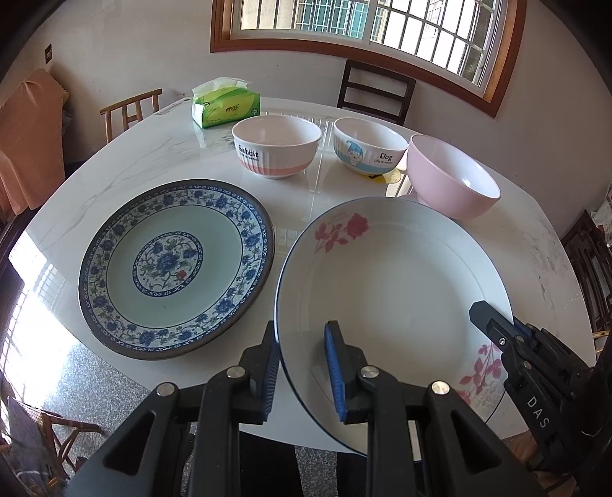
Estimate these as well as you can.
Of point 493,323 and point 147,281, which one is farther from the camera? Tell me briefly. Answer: point 147,281
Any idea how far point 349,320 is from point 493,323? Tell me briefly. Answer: 109 mm or so.
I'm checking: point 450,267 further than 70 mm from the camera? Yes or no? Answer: yes
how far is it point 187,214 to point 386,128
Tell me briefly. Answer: About 322 mm apart.
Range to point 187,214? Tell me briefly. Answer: 223 mm from the camera.
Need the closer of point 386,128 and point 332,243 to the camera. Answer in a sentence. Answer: Point 332,243 is nearer.
